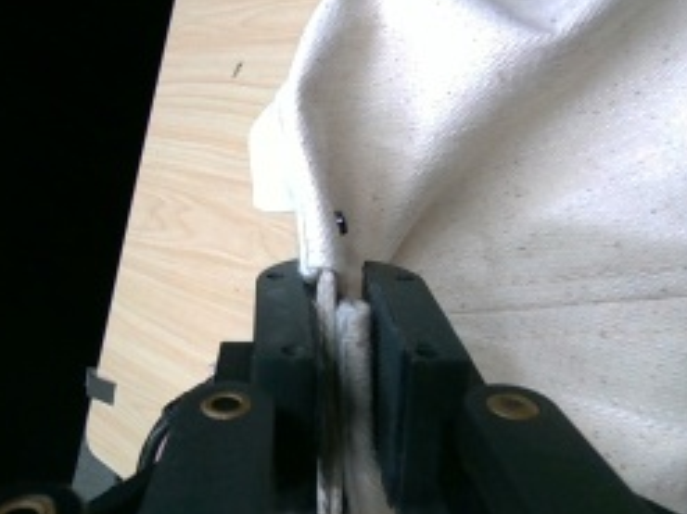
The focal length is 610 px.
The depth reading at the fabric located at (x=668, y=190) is 7.0in.
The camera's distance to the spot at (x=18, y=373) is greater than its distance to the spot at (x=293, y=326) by 33.6in.
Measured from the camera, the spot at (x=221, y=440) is 2.6in away.
